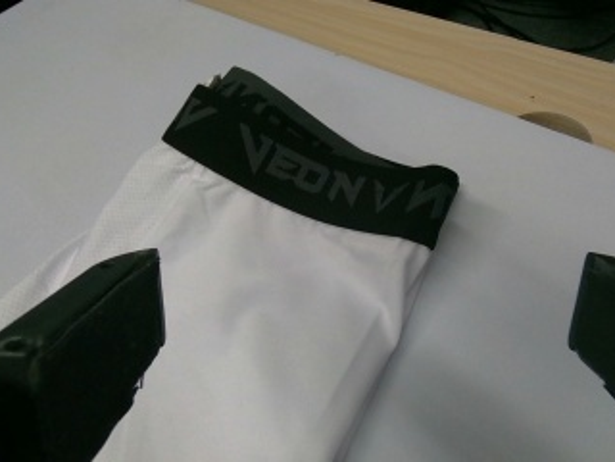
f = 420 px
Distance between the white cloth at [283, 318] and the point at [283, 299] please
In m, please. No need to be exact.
0.01
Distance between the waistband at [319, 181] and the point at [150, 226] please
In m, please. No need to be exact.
0.09
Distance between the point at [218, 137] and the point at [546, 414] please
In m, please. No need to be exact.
0.19
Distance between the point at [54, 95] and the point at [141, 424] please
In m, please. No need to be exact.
0.29
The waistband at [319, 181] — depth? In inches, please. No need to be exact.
8
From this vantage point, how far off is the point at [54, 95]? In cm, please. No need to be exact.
35
